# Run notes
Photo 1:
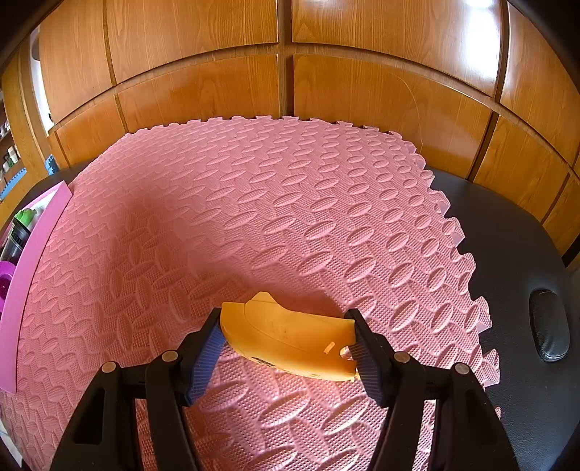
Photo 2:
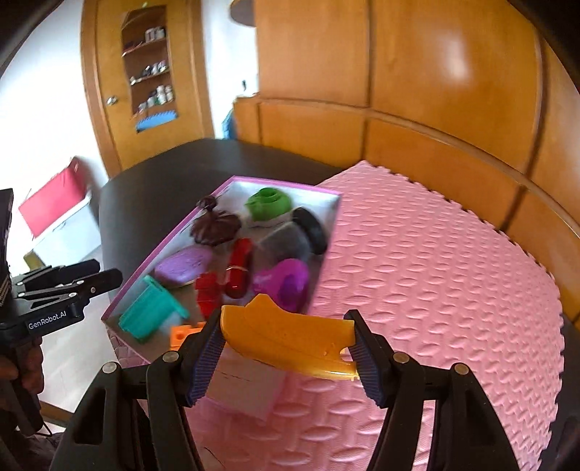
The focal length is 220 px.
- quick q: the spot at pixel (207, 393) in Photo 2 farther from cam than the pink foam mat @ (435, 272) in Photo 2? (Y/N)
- N.
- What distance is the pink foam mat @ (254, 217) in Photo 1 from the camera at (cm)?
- ~17.5 centimeters.
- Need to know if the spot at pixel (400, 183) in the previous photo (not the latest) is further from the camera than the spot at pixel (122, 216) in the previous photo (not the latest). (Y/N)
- Y.
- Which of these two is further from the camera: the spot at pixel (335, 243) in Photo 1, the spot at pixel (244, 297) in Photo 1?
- The spot at pixel (335, 243) in Photo 1.
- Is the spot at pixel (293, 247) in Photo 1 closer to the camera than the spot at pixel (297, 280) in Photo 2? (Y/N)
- Y.
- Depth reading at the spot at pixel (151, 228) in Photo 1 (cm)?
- ~16.9 centimeters.
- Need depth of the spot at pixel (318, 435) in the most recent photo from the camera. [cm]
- ~13.0 centimeters.
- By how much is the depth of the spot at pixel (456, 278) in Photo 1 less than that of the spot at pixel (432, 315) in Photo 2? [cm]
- 6.2 centimeters.
